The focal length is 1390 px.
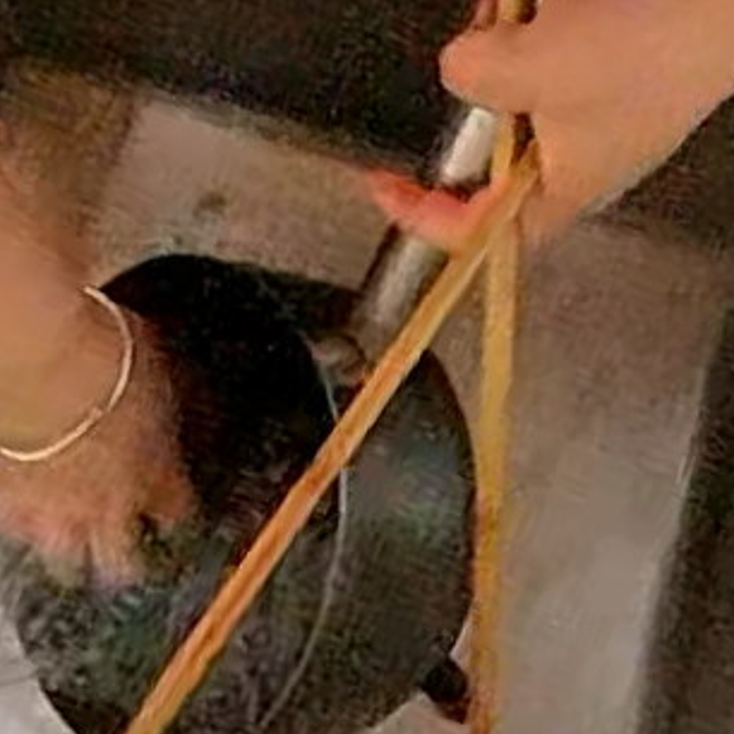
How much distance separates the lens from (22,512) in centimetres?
54.3

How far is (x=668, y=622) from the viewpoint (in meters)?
0.650

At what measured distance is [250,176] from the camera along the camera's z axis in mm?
693

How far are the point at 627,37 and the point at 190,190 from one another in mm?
351

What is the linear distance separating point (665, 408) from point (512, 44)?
329 mm

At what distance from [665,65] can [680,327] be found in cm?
31.0

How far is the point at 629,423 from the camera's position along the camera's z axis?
686mm

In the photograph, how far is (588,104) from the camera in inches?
15.27

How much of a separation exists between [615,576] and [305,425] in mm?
201

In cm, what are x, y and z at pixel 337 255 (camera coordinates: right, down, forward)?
(-1.5, -5.6, 69.5)

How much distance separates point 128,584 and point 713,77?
0.965 feet

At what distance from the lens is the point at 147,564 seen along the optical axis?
54.0 cm

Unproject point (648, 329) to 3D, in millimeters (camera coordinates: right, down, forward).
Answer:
(139, -19, 683)

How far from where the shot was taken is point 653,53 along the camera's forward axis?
37.8cm

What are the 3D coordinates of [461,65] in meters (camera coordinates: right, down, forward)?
(0.027, -0.086, 0.394)

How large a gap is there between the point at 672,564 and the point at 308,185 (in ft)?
0.837

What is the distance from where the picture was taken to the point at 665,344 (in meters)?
0.678

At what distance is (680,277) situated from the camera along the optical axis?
26.38 inches
